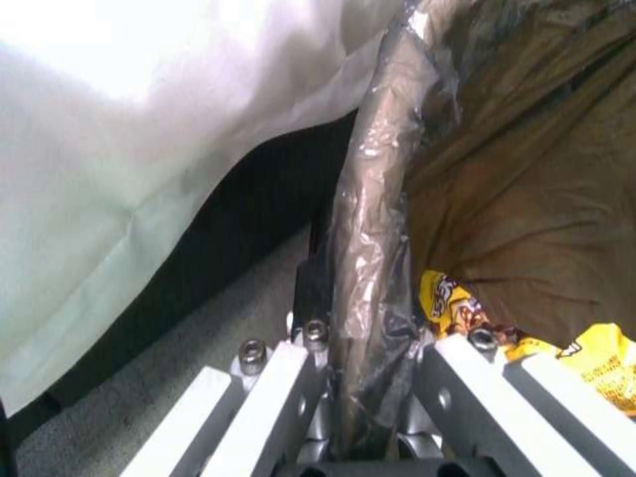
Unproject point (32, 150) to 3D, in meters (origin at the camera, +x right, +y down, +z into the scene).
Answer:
(-0.063, -0.015, 0.072)

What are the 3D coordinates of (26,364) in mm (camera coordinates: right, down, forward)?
(-85, 27, 95)

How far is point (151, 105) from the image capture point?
0.09 m

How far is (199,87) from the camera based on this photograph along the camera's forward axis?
0.323 feet

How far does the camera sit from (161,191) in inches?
4.19

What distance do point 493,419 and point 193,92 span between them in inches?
4.00

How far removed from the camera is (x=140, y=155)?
0.302 ft

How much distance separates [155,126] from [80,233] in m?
0.03

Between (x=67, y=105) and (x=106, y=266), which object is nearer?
(x=67, y=105)

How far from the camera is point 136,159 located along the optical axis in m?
0.09

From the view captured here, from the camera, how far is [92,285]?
0.335ft

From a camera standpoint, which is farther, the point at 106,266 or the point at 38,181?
the point at 106,266

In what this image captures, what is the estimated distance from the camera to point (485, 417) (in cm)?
7.2

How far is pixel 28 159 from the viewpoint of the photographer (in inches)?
2.83

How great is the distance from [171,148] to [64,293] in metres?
0.04

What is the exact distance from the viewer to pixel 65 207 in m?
0.08

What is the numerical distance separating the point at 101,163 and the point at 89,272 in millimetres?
30

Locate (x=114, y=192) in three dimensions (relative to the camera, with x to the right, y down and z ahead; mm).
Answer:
(-58, -11, 93)

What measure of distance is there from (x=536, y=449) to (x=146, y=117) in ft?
0.35
